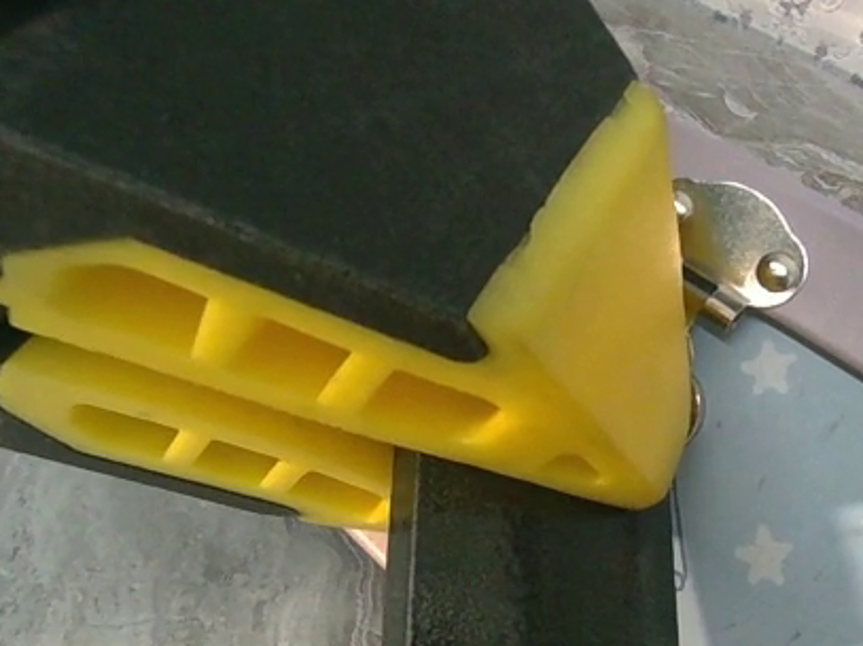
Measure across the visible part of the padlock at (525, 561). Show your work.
True size ≈ 3.2 cm
Edge pixels: (386, 555), (676, 569)
Size in the image = √((676 − 386)² + (569 − 555)²) = 290 px
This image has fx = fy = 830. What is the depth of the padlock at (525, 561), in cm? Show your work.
Depth = focal length × true size / size in the image = 830 × 3.2 / 290 = 9.2 cm
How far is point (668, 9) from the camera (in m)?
0.559
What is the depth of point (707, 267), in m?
0.105
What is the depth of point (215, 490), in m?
0.097
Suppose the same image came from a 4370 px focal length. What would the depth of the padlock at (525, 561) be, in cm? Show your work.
Depth = focal length × true size / size in the image = 4370 × 3.2 / 290 = 48.2 cm
